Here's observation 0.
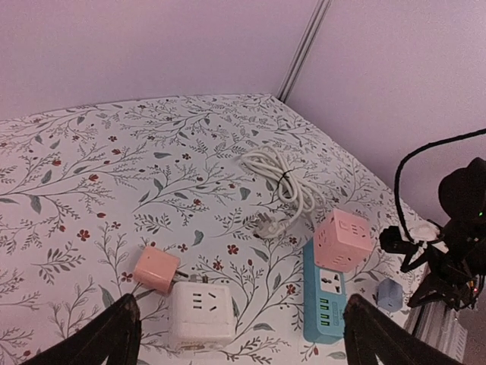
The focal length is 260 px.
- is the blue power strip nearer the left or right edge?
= right
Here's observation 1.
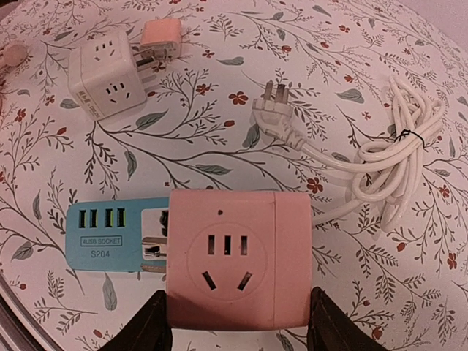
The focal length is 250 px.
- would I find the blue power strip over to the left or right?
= left
